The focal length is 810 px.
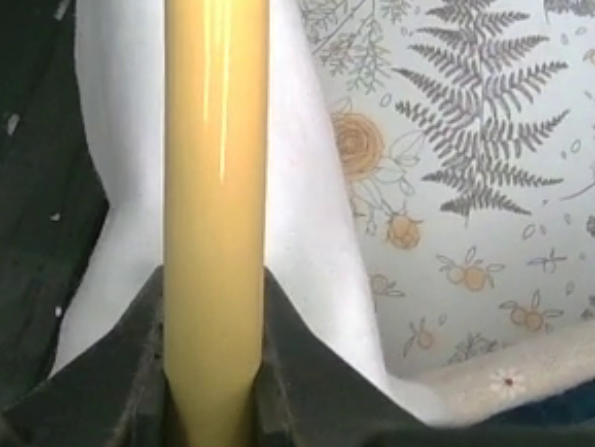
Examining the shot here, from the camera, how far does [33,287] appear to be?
41.4cm

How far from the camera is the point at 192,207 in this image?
0.09 meters

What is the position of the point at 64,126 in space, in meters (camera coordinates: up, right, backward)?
(0.054, -0.130, -0.440)

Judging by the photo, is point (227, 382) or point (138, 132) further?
point (138, 132)

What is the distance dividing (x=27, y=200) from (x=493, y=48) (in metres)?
0.28

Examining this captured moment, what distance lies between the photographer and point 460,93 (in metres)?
0.47

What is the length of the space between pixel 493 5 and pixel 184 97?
0.43m

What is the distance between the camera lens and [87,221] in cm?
42.7

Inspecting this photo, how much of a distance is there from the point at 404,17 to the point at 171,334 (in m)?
0.41

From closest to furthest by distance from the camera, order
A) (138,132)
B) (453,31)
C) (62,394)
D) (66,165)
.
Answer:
(62,394) < (138,132) < (66,165) < (453,31)

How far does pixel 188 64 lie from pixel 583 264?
0.39 meters

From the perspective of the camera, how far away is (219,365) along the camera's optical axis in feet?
0.32

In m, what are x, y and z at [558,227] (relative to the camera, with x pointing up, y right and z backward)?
(-0.002, 0.140, -0.453)

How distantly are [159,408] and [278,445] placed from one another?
0.02m

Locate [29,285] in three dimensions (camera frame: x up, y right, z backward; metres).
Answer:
(-0.032, -0.140, -0.414)

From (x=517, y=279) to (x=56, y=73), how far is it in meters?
0.28

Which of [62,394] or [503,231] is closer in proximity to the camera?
[62,394]

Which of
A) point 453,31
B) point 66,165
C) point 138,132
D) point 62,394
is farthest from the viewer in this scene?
point 453,31

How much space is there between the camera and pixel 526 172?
1.511 ft

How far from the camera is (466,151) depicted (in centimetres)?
46.0

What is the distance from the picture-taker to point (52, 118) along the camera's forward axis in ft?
1.45

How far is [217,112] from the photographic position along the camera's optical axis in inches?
3.67
